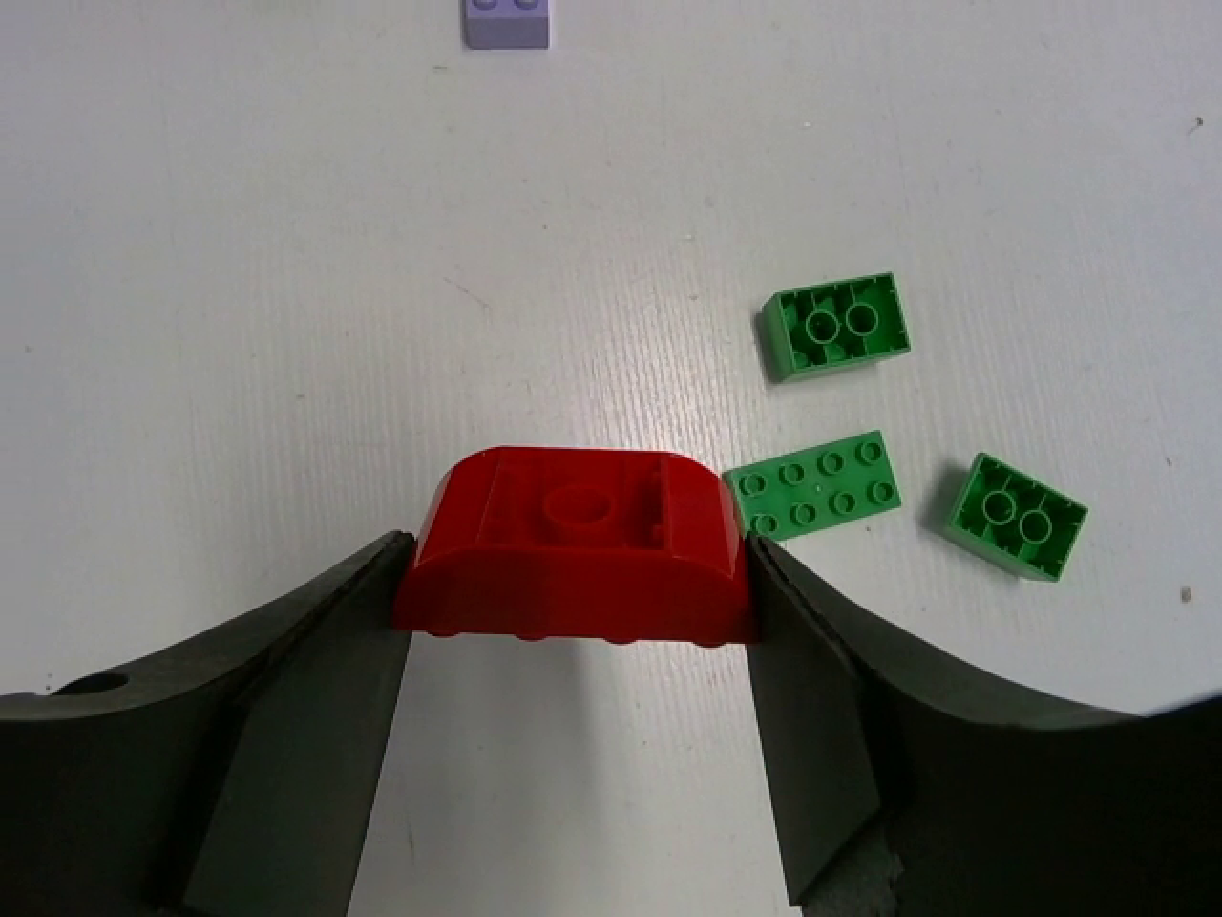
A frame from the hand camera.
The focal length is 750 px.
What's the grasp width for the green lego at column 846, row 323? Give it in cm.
roughly 3.3 centimeters
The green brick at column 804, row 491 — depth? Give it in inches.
roughly 11.4 inches
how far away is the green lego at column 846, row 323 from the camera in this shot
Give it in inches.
roughly 11.1 inches
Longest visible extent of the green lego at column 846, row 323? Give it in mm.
roughly 52 millimeters
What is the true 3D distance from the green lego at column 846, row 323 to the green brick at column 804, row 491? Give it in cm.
roughly 6.6 centimeters
